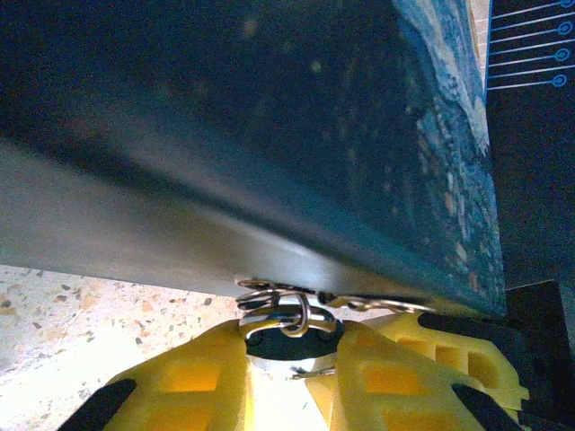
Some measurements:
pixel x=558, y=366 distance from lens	122 mm.
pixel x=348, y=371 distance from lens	66 mm.
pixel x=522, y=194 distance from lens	578 mm.
